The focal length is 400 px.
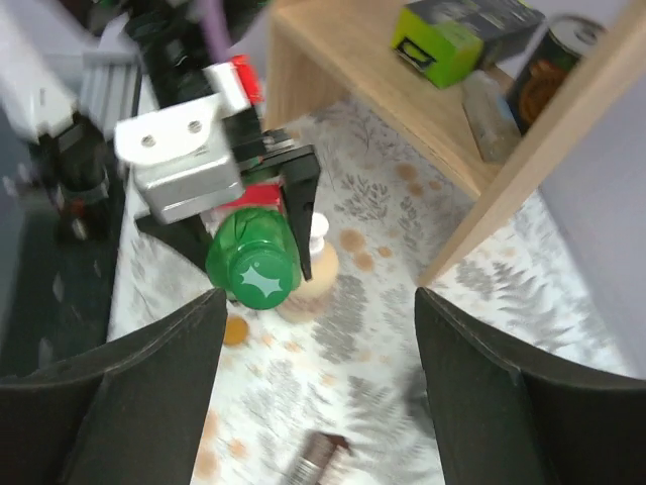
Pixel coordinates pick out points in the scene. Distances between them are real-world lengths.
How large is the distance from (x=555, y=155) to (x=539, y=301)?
27.8 cm

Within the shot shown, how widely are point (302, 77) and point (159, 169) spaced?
1.824 ft

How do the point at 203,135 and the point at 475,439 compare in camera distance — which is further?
the point at 203,135

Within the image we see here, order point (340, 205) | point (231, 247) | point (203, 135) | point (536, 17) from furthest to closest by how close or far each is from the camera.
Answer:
point (340, 205) > point (536, 17) > point (231, 247) > point (203, 135)

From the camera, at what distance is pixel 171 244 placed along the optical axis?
9.56 inches

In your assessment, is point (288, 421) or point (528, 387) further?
point (288, 421)

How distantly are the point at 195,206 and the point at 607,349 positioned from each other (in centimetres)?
64.5

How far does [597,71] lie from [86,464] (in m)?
0.345

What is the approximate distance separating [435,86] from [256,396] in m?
0.440

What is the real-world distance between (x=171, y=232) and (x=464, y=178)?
30.7 centimetres

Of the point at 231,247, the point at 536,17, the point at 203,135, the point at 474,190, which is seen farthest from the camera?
the point at 536,17

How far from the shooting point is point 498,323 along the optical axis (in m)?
0.574

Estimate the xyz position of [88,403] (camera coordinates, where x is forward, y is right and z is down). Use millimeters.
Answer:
(63, -38, 25)

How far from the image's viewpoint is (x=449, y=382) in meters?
0.108

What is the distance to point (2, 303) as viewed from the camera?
0.500 meters

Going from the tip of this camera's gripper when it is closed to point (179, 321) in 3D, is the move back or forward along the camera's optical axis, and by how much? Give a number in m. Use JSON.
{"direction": "back", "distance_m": 0.043}

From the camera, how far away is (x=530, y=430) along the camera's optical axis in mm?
66

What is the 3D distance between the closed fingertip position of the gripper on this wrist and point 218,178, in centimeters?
6.6

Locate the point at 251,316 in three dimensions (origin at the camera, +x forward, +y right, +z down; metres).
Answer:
(0.532, -0.096, 0.094)

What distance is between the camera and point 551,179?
0.705m

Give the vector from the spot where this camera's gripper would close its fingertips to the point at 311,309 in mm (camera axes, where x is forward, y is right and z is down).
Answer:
(345, -14, 59)

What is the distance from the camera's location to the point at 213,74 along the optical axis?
0.507 feet

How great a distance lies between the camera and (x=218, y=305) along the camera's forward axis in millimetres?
139

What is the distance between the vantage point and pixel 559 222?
2.267 ft

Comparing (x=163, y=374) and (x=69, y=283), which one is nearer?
(x=163, y=374)

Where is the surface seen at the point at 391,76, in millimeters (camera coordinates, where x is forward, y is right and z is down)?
(487, 84, -210)

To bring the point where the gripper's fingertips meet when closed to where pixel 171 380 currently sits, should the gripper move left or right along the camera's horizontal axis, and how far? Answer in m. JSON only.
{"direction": "left", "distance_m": 0.036}
